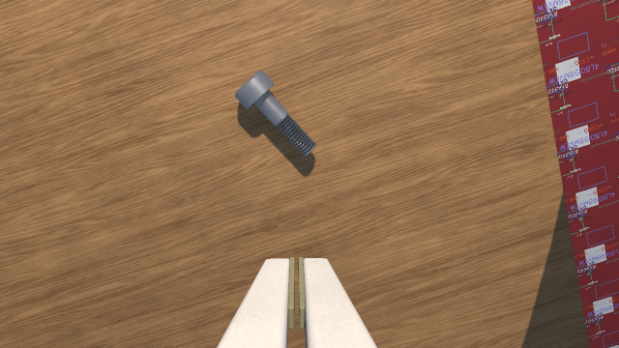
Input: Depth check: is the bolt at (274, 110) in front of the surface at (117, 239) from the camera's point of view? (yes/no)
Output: yes
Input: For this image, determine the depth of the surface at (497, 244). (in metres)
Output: 0.462 meters
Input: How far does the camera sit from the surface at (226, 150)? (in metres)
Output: 0.420 meters
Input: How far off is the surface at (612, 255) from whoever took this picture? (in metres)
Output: 1.208 meters
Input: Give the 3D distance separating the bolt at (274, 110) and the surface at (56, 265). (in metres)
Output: 0.313 meters
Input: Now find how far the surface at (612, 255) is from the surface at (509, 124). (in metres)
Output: 1.113 meters
